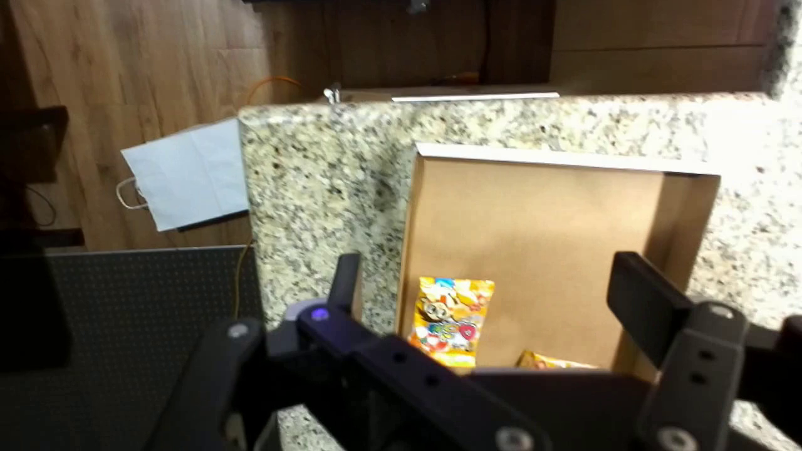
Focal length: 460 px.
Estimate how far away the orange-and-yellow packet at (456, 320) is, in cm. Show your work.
Physical span ≈ 8.1 cm
Endpoints: (415, 313), (481, 325)
Apparent span = √((481 - 415)² + (325 - 313)²) = 67 px
Distance from the camera = focal length · physical span / apparent span = 460 · 8.1 / 67 = 55.6 cm
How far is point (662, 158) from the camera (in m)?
0.506
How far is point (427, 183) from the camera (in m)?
0.499
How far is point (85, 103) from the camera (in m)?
1.261
